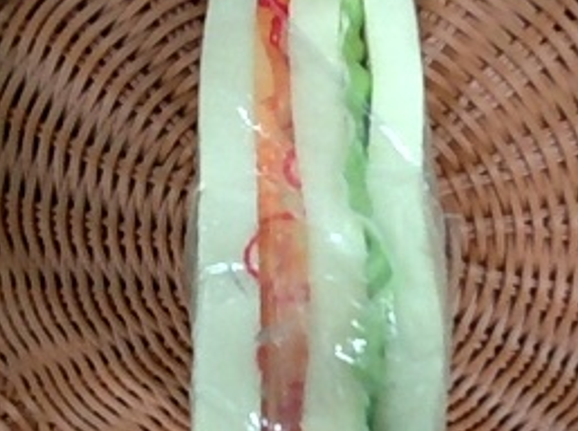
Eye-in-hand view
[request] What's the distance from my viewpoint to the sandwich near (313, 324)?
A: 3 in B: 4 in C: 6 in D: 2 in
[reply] C
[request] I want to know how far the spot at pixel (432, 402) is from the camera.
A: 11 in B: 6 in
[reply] B
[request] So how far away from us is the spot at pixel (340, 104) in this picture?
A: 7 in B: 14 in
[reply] A
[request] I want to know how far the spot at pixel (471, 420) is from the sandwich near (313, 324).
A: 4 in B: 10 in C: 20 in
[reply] A
